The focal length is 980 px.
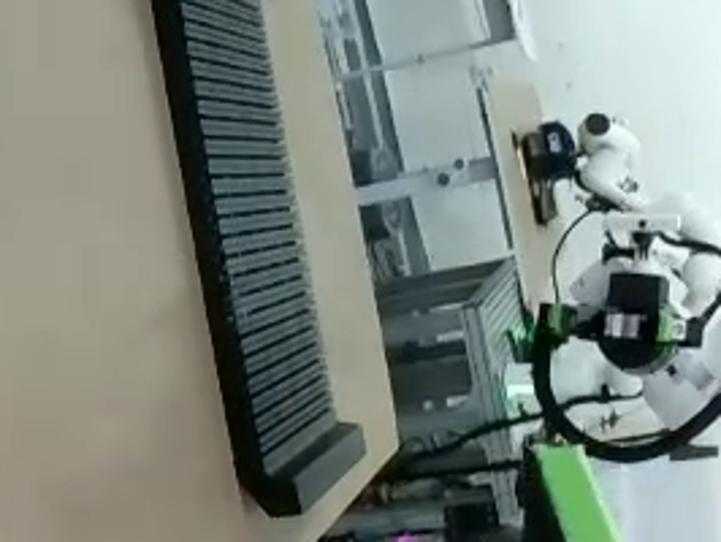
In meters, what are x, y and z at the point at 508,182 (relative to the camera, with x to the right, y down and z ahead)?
(0.391, -0.228, 2.562)

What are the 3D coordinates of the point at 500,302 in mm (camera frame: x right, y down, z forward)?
(406, 92, 2833)

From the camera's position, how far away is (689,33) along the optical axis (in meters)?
3.690

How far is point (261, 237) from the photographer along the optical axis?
821 millimetres

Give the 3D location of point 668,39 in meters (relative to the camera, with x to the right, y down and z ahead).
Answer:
(1.240, -0.898, 3.714)

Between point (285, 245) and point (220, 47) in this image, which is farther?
point (285, 245)

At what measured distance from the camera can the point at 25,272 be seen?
1.770 feet

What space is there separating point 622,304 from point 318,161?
1.183 feet

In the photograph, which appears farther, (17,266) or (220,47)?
(220,47)

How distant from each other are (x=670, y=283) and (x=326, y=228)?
356 millimetres

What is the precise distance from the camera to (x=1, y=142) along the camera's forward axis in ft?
1.741

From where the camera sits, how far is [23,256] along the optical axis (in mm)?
538

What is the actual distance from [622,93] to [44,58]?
3504mm

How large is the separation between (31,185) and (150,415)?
18.3 centimetres

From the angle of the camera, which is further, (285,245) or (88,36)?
(285,245)

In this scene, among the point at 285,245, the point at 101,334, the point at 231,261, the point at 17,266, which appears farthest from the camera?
the point at 285,245

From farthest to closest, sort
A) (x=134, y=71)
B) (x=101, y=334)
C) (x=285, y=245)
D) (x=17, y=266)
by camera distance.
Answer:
1. (x=285, y=245)
2. (x=134, y=71)
3. (x=101, y=334)
4. (x=17, y=266)

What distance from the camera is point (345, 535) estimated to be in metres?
3.017

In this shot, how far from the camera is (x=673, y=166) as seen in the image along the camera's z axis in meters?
3.812

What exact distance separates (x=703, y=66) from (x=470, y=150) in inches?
39.59

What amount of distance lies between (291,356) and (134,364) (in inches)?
8.72

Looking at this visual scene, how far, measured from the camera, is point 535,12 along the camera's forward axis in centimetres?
383.3

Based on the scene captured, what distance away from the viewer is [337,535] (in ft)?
9.969
